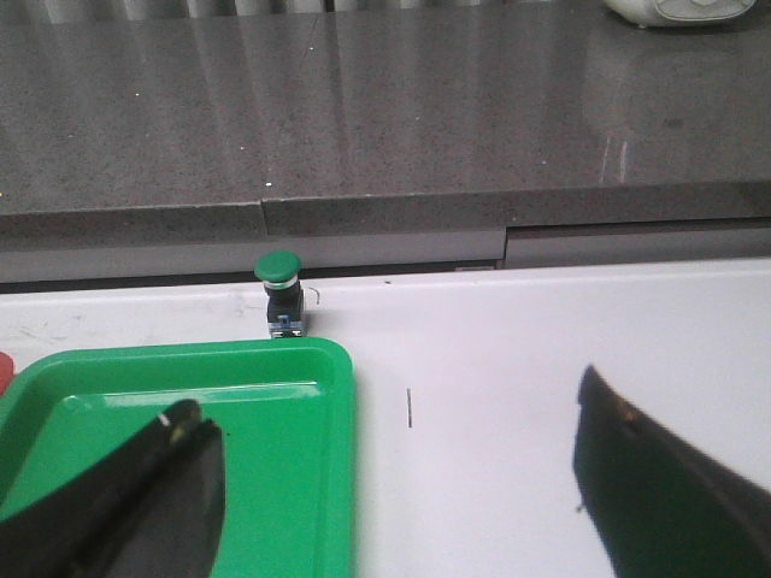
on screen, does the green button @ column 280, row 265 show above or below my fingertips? above
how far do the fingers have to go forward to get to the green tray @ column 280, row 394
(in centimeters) 31.3 cm
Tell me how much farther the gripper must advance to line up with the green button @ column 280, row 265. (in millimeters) 361 mm
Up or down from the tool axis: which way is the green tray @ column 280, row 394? down
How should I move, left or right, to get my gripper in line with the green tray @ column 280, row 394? left
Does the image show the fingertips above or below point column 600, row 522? above
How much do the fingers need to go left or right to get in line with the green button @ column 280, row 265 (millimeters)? left: 90 mm
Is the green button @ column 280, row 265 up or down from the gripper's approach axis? down
